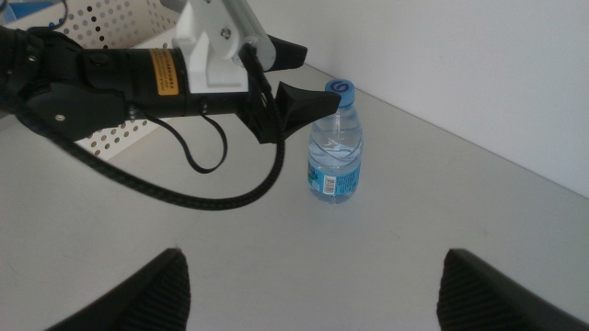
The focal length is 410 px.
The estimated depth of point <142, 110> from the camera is 0.314 m.
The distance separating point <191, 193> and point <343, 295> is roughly 0.235 m.
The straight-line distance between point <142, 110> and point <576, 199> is 0.533 m.
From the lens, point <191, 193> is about 0.547 m away.
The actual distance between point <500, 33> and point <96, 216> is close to 0.542 m.
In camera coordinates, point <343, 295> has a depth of 0.445 m.
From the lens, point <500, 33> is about 0.502 m away.
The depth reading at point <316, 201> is 0.537 m.
